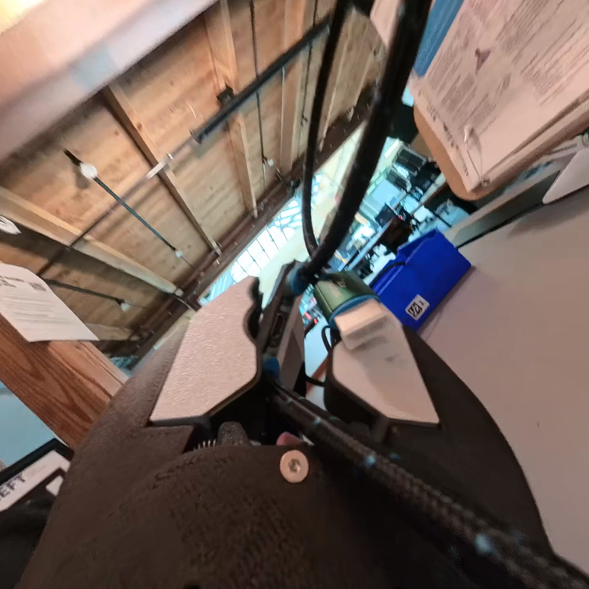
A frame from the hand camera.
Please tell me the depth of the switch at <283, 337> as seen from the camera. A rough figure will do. 16 centimetres
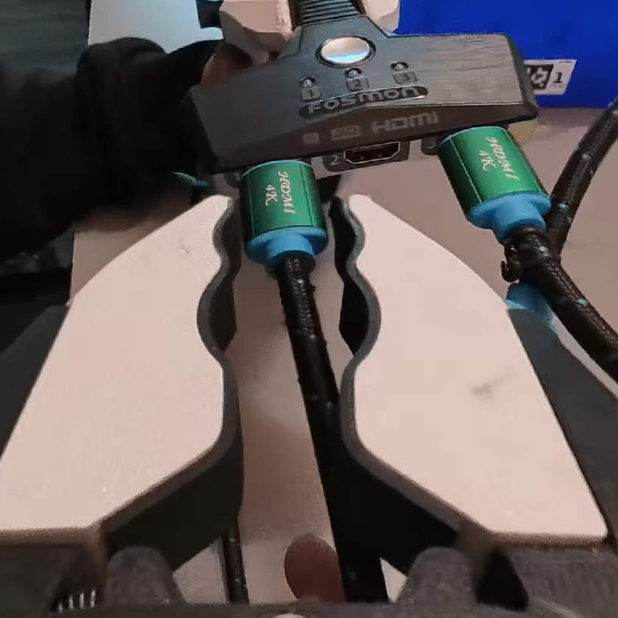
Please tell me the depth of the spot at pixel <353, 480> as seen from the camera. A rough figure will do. 8 centimetres
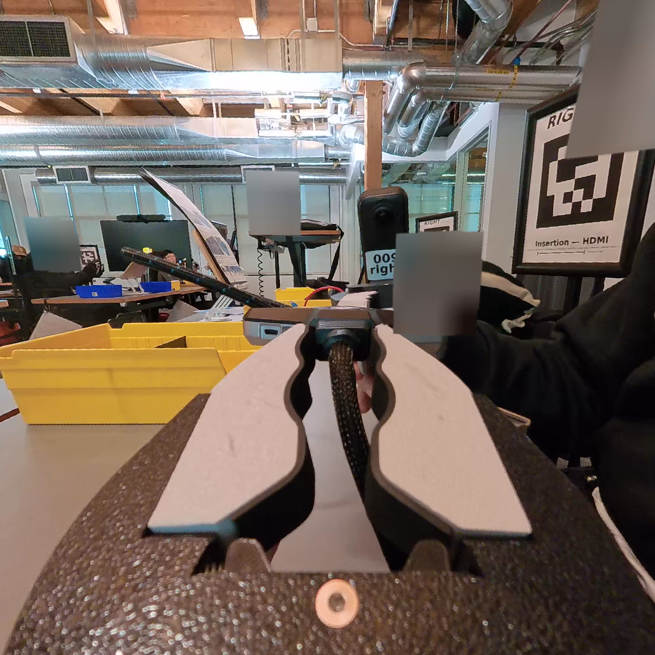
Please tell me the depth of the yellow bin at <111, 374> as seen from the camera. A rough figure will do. 43 centimetres
